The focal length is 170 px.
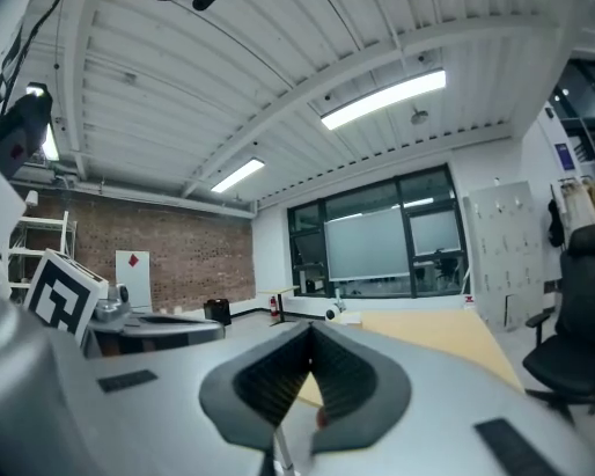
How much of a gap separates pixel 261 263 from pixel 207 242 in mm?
1390

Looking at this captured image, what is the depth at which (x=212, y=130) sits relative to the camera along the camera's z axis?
74.07 inches

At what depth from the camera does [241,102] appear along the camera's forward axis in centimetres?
153.4

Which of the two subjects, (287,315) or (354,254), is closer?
(354,254)

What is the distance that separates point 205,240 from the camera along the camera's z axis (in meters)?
3.677

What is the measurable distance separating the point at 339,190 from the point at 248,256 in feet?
9.215

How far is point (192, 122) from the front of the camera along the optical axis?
1686mm

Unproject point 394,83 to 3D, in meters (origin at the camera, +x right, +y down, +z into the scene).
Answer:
(0.747, -1.235, 0.990)

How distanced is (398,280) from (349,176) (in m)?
2.080

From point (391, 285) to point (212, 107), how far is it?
369.9cm

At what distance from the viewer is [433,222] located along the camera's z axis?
94.21 inches

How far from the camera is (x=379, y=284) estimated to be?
2.984 metres

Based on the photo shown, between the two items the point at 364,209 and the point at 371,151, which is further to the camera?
the point at 364,209

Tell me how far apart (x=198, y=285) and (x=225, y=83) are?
3.514 meters

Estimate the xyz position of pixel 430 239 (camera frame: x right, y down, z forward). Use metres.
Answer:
(2.178, 0.026, 2.421)

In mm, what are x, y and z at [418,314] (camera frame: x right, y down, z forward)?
(858, 557, 1028)

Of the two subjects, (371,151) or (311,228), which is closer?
(371,151)

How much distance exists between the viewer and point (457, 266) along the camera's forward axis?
2135 millimetres

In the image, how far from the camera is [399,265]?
2.715 m

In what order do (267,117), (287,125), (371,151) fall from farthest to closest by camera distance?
(371,151), (287,125), (267,117)

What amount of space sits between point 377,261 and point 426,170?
1.870 m

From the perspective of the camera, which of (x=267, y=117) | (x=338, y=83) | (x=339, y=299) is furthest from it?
(x=339, y=299)

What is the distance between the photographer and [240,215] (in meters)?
4.141
